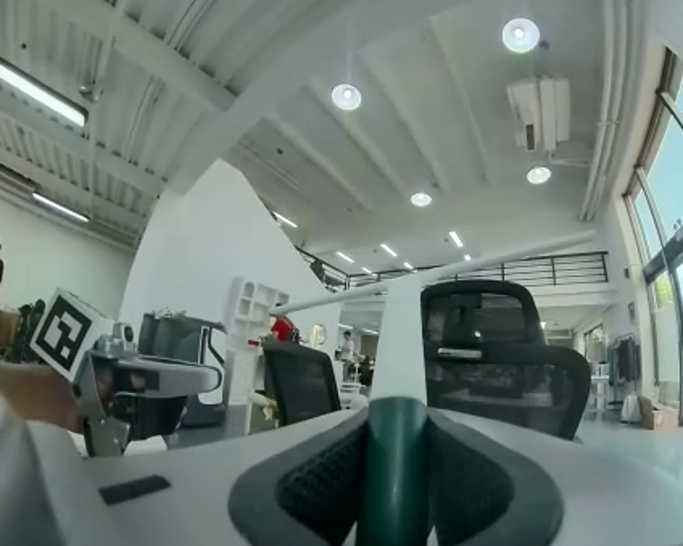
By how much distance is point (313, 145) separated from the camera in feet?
18.135

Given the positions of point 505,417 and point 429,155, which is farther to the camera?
point 429,155

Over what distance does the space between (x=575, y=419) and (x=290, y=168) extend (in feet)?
21.909

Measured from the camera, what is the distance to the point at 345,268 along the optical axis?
7.576 meters

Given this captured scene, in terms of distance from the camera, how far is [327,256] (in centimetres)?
761.8

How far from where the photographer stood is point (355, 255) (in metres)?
7.331

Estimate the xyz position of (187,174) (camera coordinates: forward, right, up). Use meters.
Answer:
(2.368, -1.617, 1.007)

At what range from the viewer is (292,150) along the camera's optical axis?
18.235 feet

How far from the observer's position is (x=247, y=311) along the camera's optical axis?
3.926 meters

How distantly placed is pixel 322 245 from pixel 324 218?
838mm

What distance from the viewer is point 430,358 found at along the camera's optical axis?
1.657 feet

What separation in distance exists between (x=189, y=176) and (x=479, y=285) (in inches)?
112.94

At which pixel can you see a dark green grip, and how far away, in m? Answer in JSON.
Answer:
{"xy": [390, 493], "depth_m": 0.065}

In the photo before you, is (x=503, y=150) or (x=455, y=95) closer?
(x=455, y=95)

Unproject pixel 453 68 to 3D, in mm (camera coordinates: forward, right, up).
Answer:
(3150, 1656, 3501)

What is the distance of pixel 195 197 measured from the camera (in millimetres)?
3267

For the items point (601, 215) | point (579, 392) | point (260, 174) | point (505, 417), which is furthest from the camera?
point (260, 174)

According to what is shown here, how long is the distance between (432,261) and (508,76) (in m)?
4.550

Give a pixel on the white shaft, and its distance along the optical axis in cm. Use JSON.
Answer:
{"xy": [398, 342], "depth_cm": 10.6}
